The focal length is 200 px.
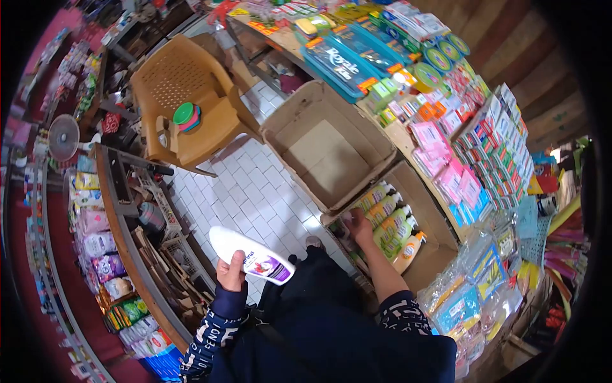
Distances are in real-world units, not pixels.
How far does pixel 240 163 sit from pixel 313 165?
725 millimetres

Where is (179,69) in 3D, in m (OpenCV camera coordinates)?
(-0.716, -0.737, 0.845)

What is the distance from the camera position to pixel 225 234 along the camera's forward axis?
302 millimetres

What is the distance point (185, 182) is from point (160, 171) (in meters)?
0.257

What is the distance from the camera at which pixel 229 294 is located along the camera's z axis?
286mm

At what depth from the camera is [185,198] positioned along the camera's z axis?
1438 millimetres

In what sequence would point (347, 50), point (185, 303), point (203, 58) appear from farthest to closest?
point (203, 58)
point (185, 303)
point (347, 50)

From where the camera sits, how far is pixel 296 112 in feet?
2.204

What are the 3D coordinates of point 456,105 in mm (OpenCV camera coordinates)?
(549, -296, 457)

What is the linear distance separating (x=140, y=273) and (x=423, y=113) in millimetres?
1253

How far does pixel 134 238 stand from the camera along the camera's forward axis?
728 mm

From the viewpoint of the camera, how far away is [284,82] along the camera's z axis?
1.133 m

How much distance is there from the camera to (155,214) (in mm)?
971

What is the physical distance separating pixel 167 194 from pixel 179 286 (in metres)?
0.878

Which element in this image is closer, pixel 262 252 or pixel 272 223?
pixel 262 252

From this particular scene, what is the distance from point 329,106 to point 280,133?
0.754 ft

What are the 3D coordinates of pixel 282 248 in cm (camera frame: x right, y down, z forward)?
(-10.9, 38.7, 129.1)

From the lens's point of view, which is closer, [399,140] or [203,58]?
[399,140]

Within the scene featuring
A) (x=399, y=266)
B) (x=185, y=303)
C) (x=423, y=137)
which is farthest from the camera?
(x=185, y=303)

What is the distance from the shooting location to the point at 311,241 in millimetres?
1259

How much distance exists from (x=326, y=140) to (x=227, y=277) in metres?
0.731

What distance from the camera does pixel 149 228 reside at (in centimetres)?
92.7
